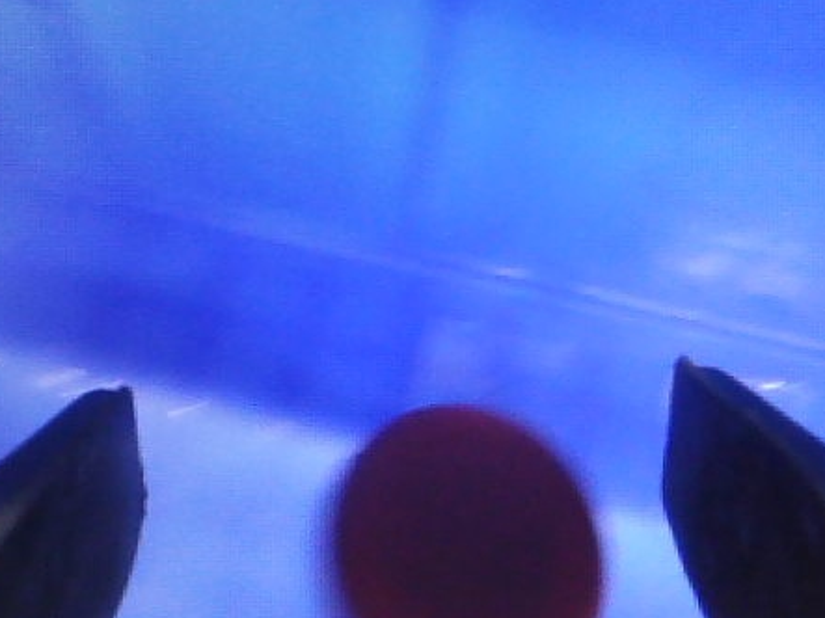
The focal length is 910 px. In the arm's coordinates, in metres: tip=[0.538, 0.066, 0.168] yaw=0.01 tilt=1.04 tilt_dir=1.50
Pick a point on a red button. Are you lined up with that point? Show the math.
Red button: at (470, 535)
Going straight down, the gripper lands at: (398, 481)
Offset right in the image ≈ 0.009 m
Offset up in the image ≈ -0.006 m
Image right, in the arm's axes = (cos(yaw), sin(yaw)) = (cos(0.01), sin(0.01)) = (1.000, 0.010)
Image up, in the arm's axes = (-sin(yaw), cos(yaw)) = (-0.010, 1.000)
Move = offset right * image right + offset up * image up = 0.009 * (1.000, 0.010) + (-0.006) * (-0.010, 1.000) = (0.009, -0.006) m
Goal = tip + move = (0.538, 0.066) + (0.009, -0.006) = (0.547, 0.060) m
Distance to move = sqrt(0.009^2 + (-0.006)^2) = 0.011 m
Lined up (within 0.02 m)? 0.011 < 0.02, so yes
